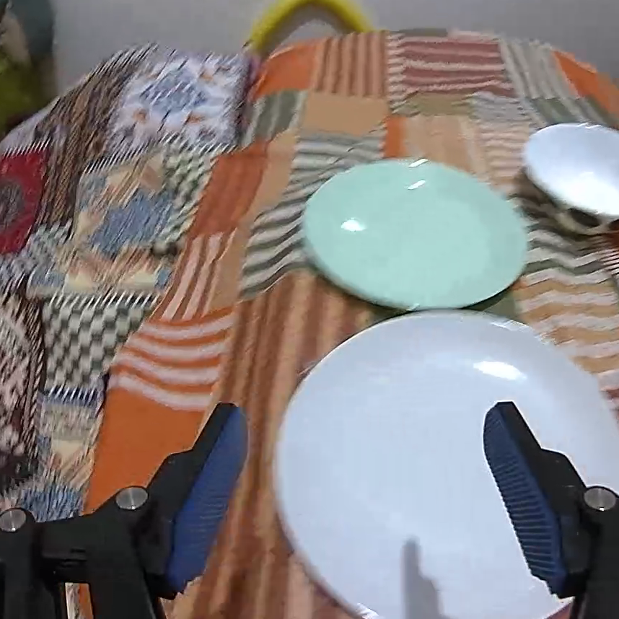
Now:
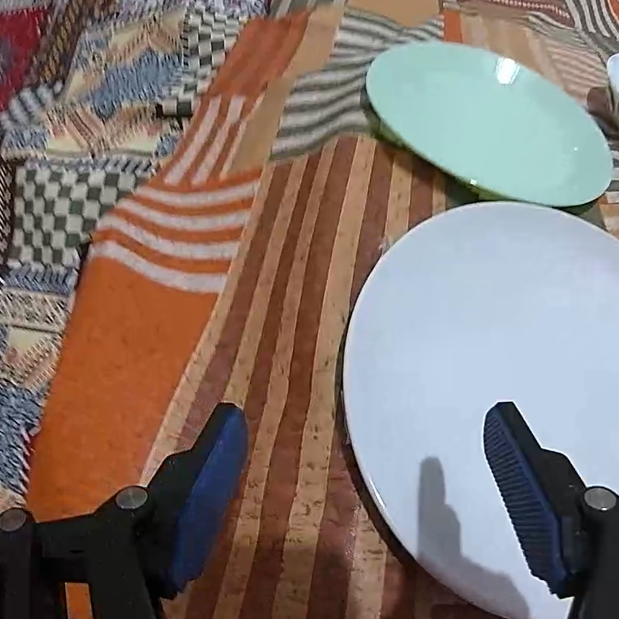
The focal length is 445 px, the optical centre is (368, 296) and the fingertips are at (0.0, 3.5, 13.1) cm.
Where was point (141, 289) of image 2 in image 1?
[150, 410]
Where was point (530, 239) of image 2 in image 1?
[432, 344]
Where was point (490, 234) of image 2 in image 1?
[396, 345]
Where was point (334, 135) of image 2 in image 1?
[283, 271]
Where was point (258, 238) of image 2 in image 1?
[231, 364]
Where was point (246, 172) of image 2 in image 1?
[222, 307]
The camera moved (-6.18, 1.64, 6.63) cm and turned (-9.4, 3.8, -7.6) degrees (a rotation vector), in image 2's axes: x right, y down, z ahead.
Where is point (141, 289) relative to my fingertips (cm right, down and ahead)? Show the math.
Match in image 1: (150, 410)
Lens distortion: too large to triangulate
Depth: about 21.4 cm
Right of the camera: about -12.0 cm
Down from the camera: about -0.4 cm
From the fingertips = (right, down, depth) - fingertips = (-12.0, -0.4, 21.4) - (0.0, 3.5, 13.1) = (-12.0, -3.9, 8.3) cm
Is that point where the fingertips would close? no
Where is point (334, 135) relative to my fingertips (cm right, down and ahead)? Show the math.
Match in image 1: (283, 271)
Lens distortion: small
Corrected for the turn = (283, 271) rotated by (9.4, -3.8, 7.6) degrees = (259, 182)
Shift in x = 259 - 334 = -75 px
Pixels from centre = 259 - 368 = -109 px
Depth = (focal length * move right - pixels from centre * move ahead) / shift = (445 * (-6.18) - (-109) * 6.63) / (-75) = (-2750.1 - (-722.67)) / (-75) = -2027.43 / (-75) = 27.0 cm
Right of the camera: about -2.2 cm
Down from the camera: about -10.3 cm
From the fingertips = (right, down, depth) - fingertips = (-2.2, -10.3, 27.0) - (0.0, 3.5, 13.1) = (-2.2, -13.8, 13.9) cm
Is that point where the fingertips would close? no
